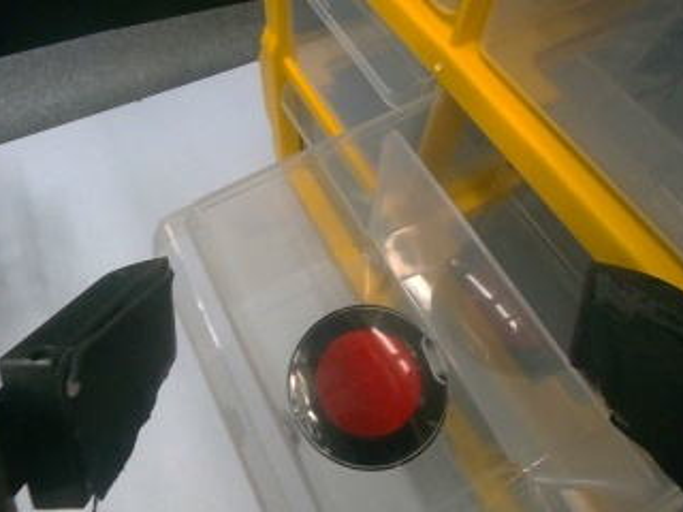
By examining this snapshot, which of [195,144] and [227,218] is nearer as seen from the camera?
[227,218]

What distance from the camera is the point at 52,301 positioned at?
0.315 metres

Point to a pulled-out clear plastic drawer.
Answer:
[227, 257]

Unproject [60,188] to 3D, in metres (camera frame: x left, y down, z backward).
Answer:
(0.221, -0.053, -0.356)

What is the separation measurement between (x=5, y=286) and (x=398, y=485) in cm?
29.8

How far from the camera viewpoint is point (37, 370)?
0.183ft

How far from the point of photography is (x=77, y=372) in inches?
2.34

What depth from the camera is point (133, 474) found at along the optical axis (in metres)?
0.272

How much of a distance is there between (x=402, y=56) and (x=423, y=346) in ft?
0.342

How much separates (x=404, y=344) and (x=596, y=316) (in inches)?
3.93

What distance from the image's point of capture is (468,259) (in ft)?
0.454

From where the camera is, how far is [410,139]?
155mm

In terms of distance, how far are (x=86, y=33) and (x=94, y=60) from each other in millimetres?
69

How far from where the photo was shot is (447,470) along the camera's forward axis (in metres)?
0.281

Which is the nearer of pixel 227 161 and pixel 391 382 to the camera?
pixel 391 382

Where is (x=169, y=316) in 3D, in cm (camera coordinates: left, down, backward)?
(3.2, 1.1, -8.4)

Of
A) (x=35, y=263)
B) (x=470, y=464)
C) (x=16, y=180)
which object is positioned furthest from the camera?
(x=16, y=180)

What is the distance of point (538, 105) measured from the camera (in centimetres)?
12.2
